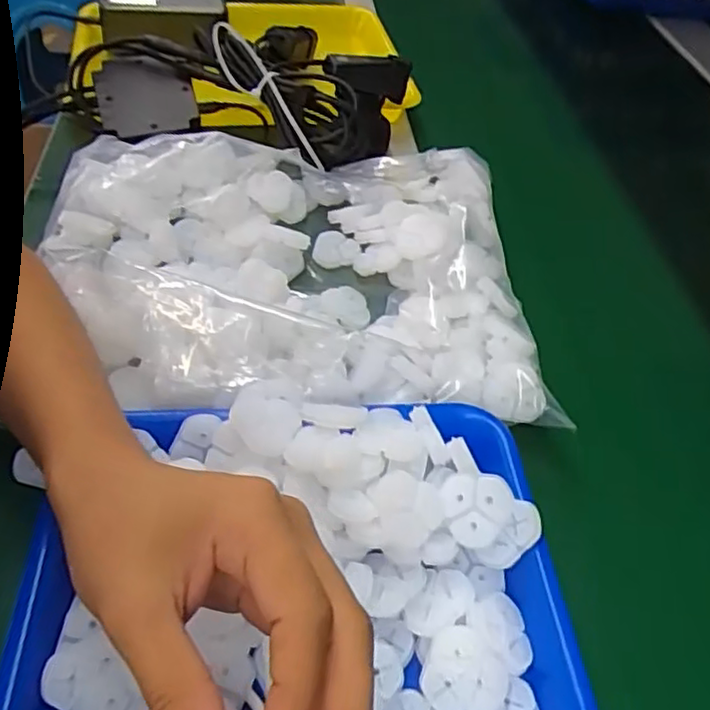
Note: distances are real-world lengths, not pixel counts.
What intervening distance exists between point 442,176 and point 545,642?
0.36m

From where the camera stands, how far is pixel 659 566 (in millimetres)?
657

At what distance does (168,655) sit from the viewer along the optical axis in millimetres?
199

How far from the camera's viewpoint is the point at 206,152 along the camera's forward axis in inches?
20.36

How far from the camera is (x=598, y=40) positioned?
3.228 ft

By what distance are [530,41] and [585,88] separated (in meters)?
0.14

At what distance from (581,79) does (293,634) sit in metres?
1.08

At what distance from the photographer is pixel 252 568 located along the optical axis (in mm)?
203

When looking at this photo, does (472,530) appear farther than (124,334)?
No

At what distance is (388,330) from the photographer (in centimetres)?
43.4

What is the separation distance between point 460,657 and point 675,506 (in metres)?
0.45

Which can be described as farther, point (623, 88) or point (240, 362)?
point (623, 88)

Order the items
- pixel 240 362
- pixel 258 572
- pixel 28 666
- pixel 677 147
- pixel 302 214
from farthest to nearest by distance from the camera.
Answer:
pixel 677 147, pixel 302 214, pixel 240 362, pixel 28 666, pixel 258 572

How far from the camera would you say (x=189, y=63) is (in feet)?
1.82

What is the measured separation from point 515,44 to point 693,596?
0.95m

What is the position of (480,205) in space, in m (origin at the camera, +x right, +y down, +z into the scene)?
(0.097, -0.116, 0.515)

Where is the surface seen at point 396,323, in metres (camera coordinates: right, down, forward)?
(0.027, -0.021, 0.435)

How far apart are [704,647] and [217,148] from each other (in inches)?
24.46

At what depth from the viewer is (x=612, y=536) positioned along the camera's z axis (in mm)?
689

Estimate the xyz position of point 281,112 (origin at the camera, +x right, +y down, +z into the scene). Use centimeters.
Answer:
(-6.2, -20.5, 56.2)

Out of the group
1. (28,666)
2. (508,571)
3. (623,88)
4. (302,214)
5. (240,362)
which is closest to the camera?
(28,666)

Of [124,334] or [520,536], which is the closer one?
[520,536]

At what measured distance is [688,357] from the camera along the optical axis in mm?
681
